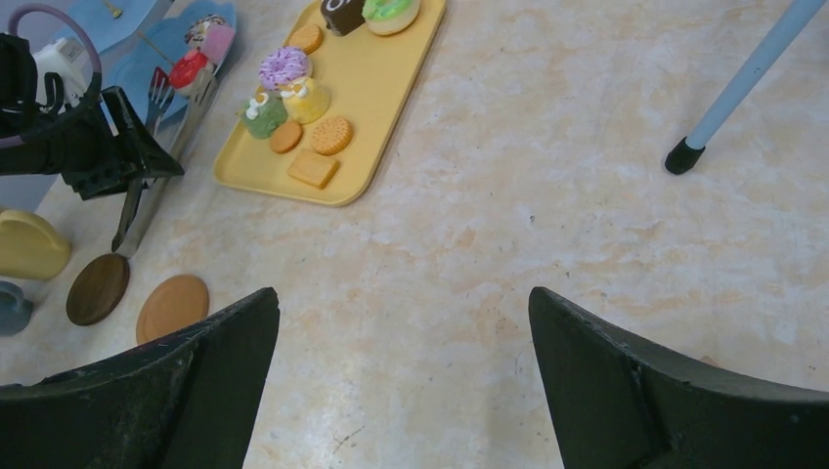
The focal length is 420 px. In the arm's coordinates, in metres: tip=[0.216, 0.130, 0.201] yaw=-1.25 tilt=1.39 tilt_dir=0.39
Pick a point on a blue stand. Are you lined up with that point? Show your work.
Blue stand: pixel (683, 156)
Where the gripper would land if it went straight down: (498, 386)
Error right in the picture ≈ 0.158 m
Error up in the picture ≈ 0.149 m
Picture right, in the arm's axes = (cos(yaw), sin(yaw)) = (cos(-1.25), sin(-1.25)) = (0.315, -0.949)
Picture up, in the arm's axes = (-sin(yaw), cos(yaw)) = (0.949, 0.315)
Move = error right × picture right + error up × picture up = 0.158 × (0.315, -0.949) + 0.149 × (0.949, 0.315) = (0.191, -0.103) m
Goal = tip + move = (0.216, 0.130) + (0.191, -0.103) = (0.407, 0.027) m
Length of the move = √(0.191² + (-0.103)²) = 0.217 m
Lined up (within 0.02 m)? 0.217 ≥ 0.02, so no
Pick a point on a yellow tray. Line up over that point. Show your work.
Yellow tray: pixel (367, 63)
Where the gripper would land if it went straight down: (498, 386)
Error right in the picture ≈ -0.117 m
Error up in the picture ≈ 0.376 m
Picture right, in the arm's axes = (cos(yaw), sin(yaw)) = (cos(-1.25), sin(-1.25)) = (0.315, -0.949)
Picture up, in the arm's axes = (-sin(yaw), cos(yaw)) = (0.949, 0.315)
Move = error right × picture right + error up × picture up = -0.117 × (0.315, -0.949) + 0.376 × (0.949, 0.315) = (0.320, 0.229) m
Goal = tip + move = (0.216, 0.130) + (0.320, 0.229) = (0.536, 0.359) m
Length of the move = √(0.320² + 0.229²) = 0.393 m
Lined up before moving (within 0.02 m)? 0.393 ≥ 0.02, so no
